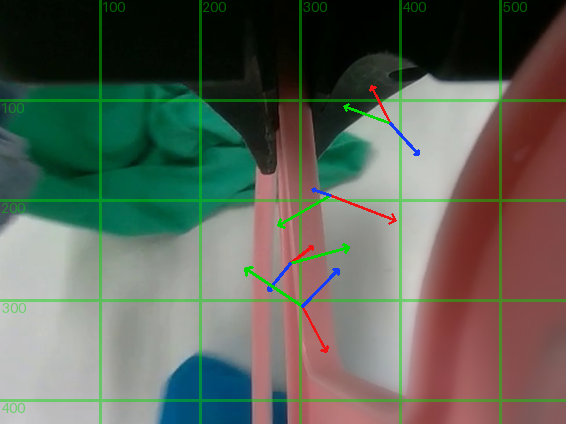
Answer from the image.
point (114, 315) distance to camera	45.6 cm
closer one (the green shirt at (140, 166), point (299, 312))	Point (299, 312)
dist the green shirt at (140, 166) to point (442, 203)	30.5 cm
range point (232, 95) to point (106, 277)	44.2 cm
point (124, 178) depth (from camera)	47.1 cm
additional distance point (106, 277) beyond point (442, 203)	13.8 cm
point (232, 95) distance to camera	8.4 cm
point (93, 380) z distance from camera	44.4 cm
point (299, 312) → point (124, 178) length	42.3 cm
